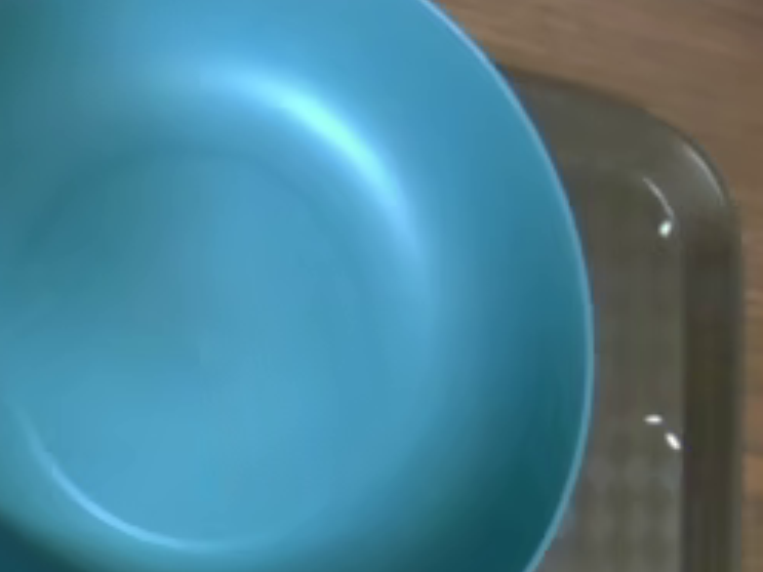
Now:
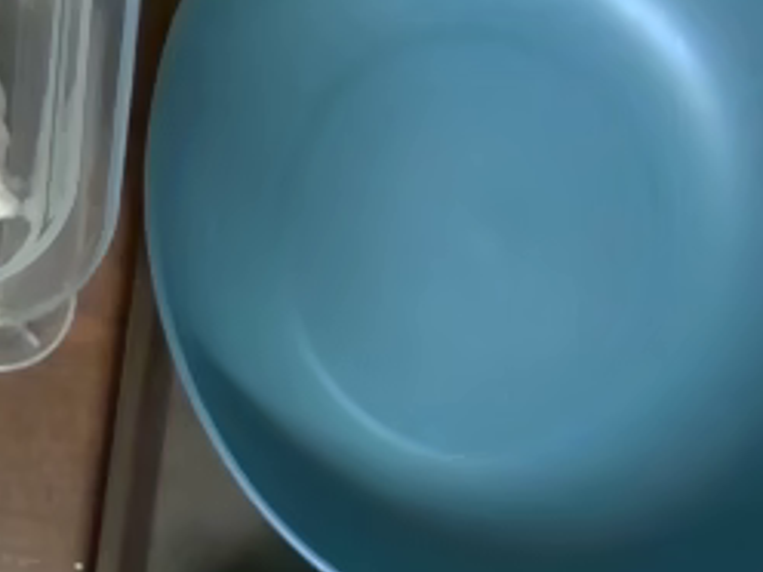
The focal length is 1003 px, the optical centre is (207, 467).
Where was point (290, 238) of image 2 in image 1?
[19, 350]
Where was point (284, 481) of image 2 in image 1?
out of view
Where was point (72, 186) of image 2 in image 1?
out of view
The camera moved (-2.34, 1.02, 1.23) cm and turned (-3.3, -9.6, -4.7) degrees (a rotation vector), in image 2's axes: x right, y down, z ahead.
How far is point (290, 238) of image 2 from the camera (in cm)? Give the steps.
Match in image 1: (19, 350)
Lens distortion: small
With the camera's turn undone = (19, 350) rotated by (3.3, 9.6, 4.7) degrees = (201, 285)
Parallax in x = 201 - 290 = -89 px
Pixels from centre = 201 - 207 = -6 px
Depth = (focal length × move right - pixels from centre × move ahead) / parallax = (1003 × (-2.34) - (-6) × 1.23) / (-89) = (-2347.02 - (-7.38)) / (-89) = -2339.64 / (-89) = 26.3 cm
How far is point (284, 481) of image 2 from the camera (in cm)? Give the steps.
Match in image 1: out of view, so can't triangulate
Depth by eye ≈ 23.7 cm
